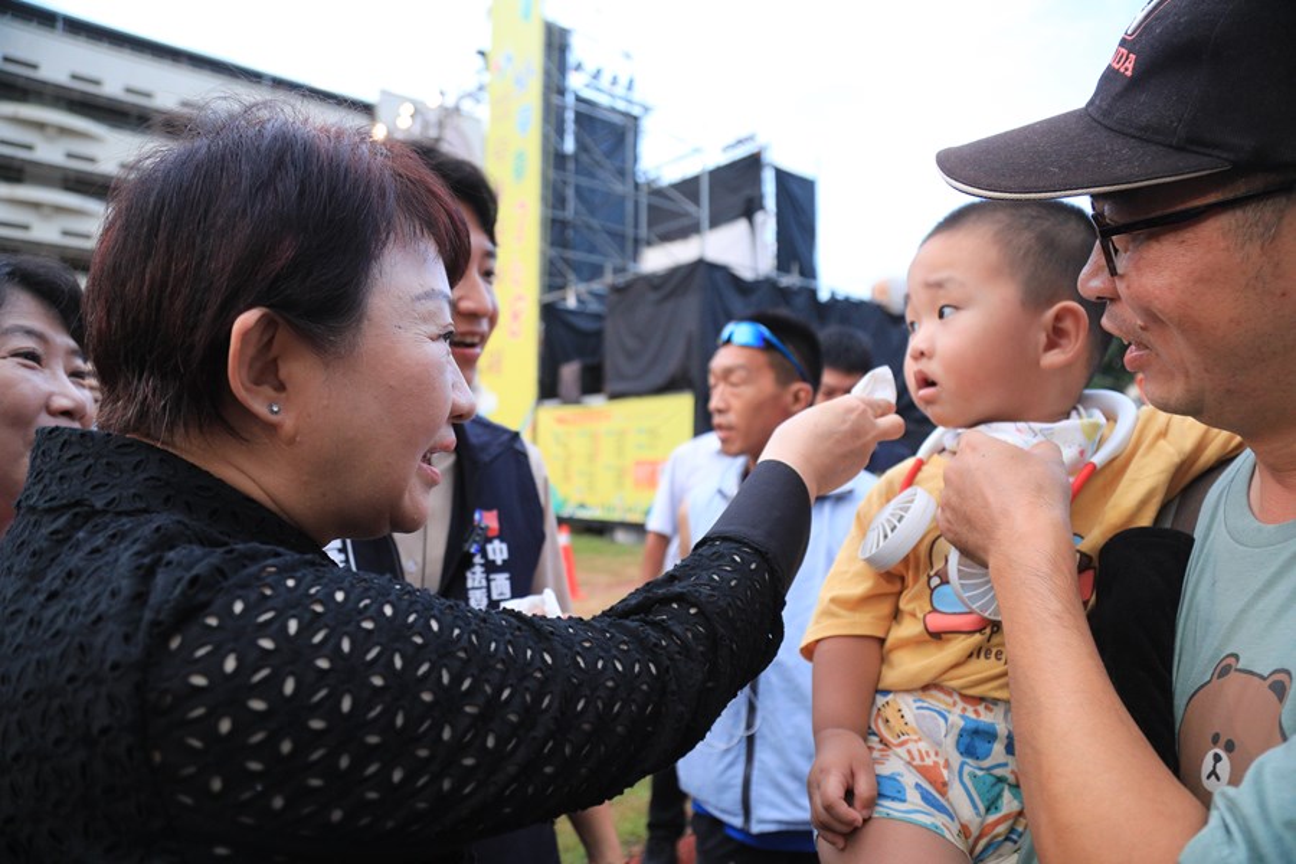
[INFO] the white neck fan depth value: 614 mm
